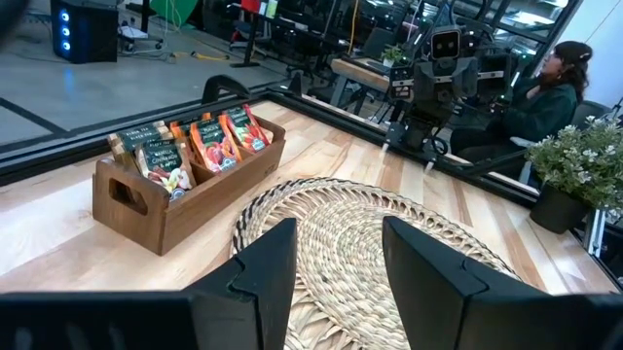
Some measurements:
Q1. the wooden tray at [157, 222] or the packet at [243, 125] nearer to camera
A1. the wooden tray

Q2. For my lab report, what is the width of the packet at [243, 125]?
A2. 6.5 centimetres

